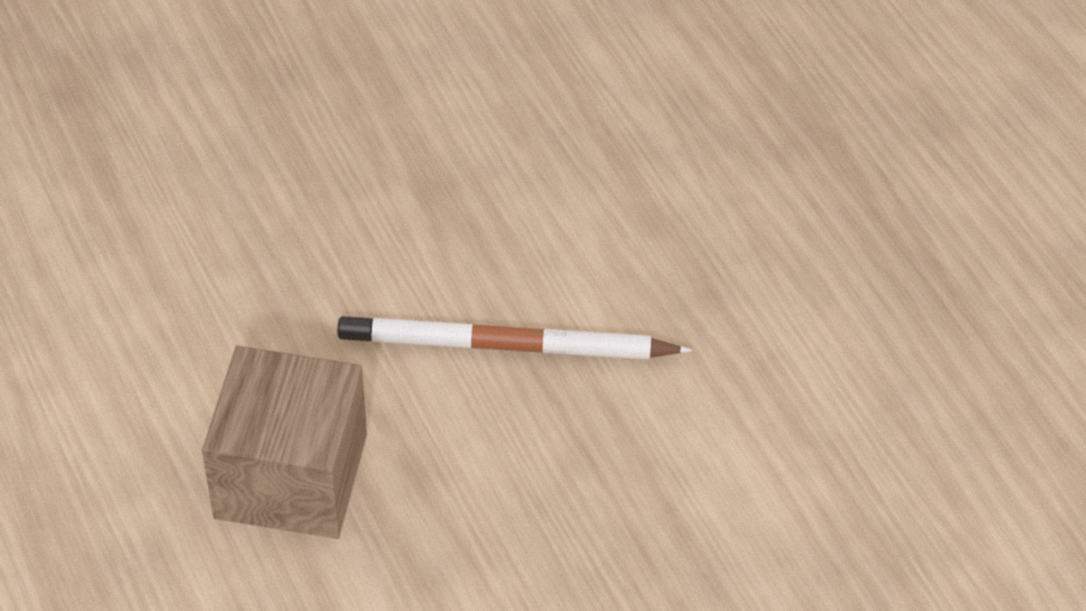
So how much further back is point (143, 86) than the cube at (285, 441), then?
About 6.9 in.
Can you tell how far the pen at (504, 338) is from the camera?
Somewhere near 38.2 in.
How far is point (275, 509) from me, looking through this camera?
35.8 in, roughly.
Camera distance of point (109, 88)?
41.8 in from the camera.
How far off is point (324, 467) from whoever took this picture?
Depth: 34.7 in.
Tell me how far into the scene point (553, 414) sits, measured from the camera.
The depth is 37.7 in.
